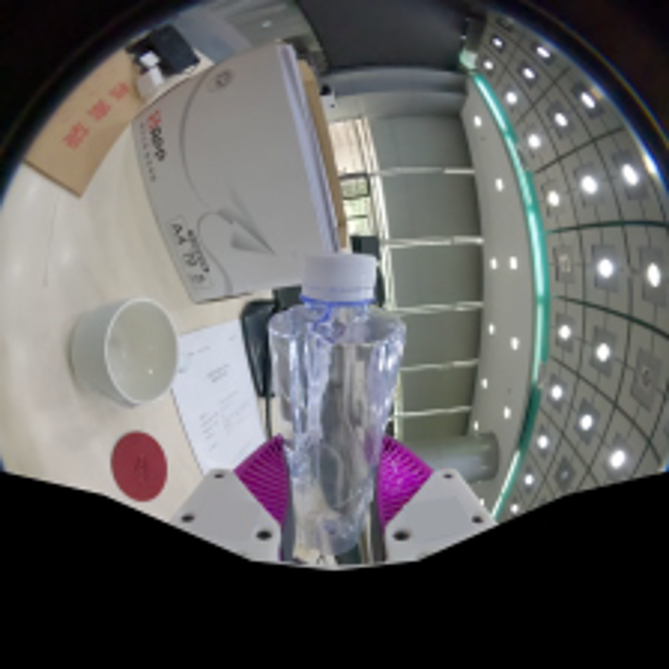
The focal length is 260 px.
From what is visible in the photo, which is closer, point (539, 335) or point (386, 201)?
point (539, 335)

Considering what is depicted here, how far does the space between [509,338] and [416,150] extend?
12.510 ft

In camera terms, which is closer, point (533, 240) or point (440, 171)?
point (533, 240)

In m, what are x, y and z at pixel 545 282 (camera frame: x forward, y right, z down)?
(2.415, 2.615, -0.637)

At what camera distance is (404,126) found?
3.667m

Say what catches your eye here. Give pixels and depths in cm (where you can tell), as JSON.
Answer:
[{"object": "grey box", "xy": [255, 165], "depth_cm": 21.3}, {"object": "white cap", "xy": [338, 276]}, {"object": "white round container", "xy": [129, 347], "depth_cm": 18.9}, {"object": "red disc", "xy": [141, 464], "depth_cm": 20.7}]

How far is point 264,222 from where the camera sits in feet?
0.834

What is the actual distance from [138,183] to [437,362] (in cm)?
600.2

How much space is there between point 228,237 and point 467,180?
17.597 feet

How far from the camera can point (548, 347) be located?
2460mm

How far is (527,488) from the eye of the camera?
96.72 inches

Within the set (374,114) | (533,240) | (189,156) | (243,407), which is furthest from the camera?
(374,114)

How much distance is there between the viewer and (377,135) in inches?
151.58

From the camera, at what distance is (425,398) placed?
5973 millimetres

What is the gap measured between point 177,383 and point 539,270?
146.04 inches

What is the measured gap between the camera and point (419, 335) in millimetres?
5408

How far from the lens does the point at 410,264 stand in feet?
15.894

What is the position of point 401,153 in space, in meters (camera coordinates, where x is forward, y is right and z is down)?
(3.940, 1.234, -3.376)
